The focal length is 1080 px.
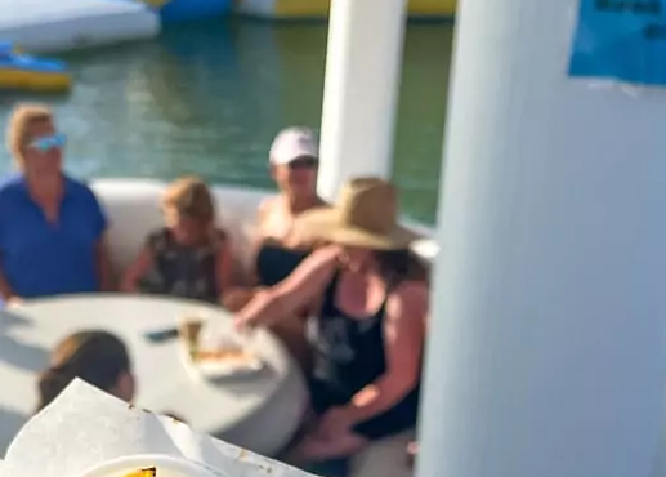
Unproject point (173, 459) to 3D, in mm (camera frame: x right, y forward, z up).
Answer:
(-133, 892, -184)

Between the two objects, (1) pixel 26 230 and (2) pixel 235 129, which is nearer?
(1) pixel 26 230

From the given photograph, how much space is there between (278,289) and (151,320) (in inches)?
15.9

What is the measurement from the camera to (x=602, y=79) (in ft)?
4.18

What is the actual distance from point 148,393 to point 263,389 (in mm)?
271

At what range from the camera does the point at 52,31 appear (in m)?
9.99

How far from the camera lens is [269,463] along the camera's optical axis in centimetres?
101

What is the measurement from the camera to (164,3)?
35.9ft

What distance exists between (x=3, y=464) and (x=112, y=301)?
2.09m

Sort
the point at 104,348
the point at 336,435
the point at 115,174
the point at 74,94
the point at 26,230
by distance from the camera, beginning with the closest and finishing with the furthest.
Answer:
the point at 104,348 → the point at 336,435 → the point at 26,230 → the point at 115,174 → the point at 74,94

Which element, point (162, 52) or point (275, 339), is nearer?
point (275, 339)

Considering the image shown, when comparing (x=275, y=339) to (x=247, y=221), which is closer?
(x=275, y=339)

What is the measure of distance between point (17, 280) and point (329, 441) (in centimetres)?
119

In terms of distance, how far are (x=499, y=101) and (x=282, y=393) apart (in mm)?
1430

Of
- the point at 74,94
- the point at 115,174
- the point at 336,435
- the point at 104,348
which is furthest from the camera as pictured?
the point at 74,94

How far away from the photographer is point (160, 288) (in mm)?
3319

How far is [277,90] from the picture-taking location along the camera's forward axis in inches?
375

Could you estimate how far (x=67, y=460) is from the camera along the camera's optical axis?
99 centimetres

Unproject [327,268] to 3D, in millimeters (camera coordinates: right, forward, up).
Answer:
(-14, 2740, -77)

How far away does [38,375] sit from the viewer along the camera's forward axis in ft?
8.44

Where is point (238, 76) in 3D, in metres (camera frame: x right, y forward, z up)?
(-0.87, 9.87, 1.49)

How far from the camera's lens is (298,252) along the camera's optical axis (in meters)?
3.18

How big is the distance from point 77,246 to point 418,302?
1.22 metres
